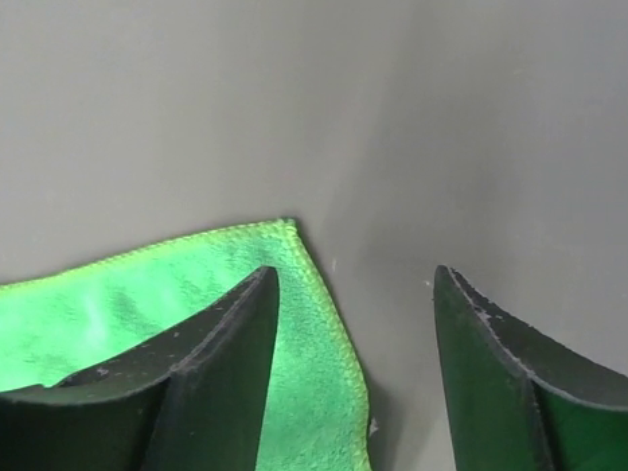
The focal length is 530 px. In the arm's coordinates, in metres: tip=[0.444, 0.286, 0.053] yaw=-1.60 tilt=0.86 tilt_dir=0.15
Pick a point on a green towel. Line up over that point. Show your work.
Green towel: pixel (32, 333)
Where the gripper would land: (374, 263)
Gap right in the image ≈ -0.137 m
Gap up in the image ≈ -0.033 m
Image right, in the arm's axes = (cos(yaw), sin(yaw)) = (cos(-1.60), sin(-1.60)) = (-0.029, -1.000)
Image up, in the arm's axes = (-sin(yaw), cos(yaw)) = (1.000, -0.029)
Move = gap right · image right + gap up · image up = -0.137 · (-0.029, -1.000) + (-0.033) · (1.000, -0.029) = (-0.029, 0.138) m
Goal = tip + move = (0.444, 0.286) + (-0.029, 0.138) = (0.415, 0.424) m
Length of the move = √((-0.029)² + 0.138²) = 0.141 m
Lined up before the move (within 0.02 m)? 0.141 ≥ 0.02, so no
